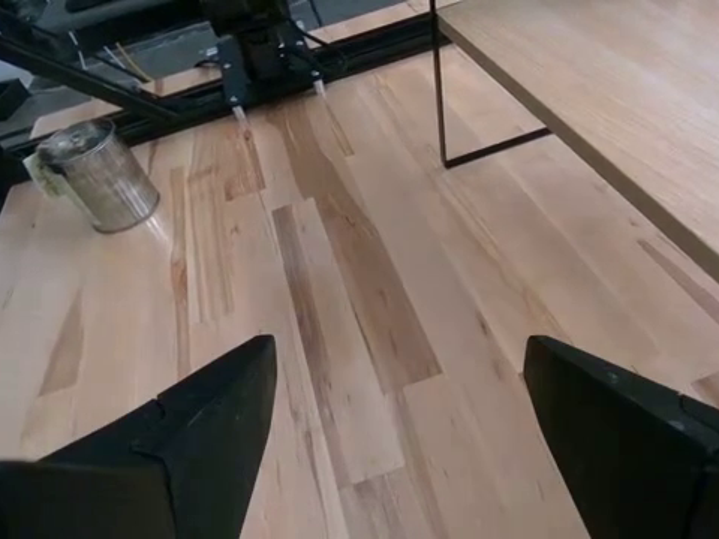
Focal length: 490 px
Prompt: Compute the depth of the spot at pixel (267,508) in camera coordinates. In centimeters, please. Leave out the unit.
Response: 29.7

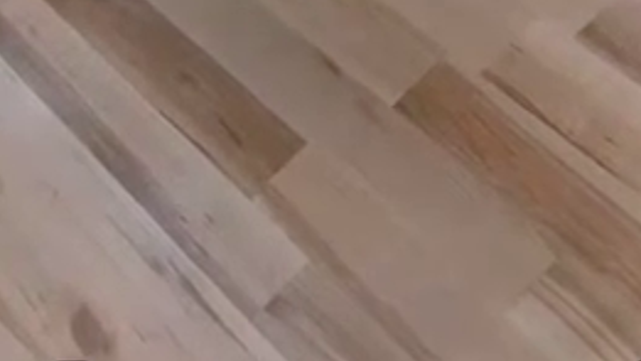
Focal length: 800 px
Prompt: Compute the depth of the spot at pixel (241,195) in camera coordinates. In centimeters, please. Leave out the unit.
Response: 43.4

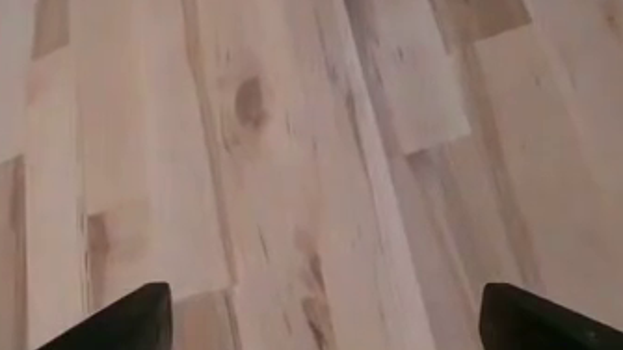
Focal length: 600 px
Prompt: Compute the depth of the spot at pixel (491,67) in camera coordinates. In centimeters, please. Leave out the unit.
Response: 31.4

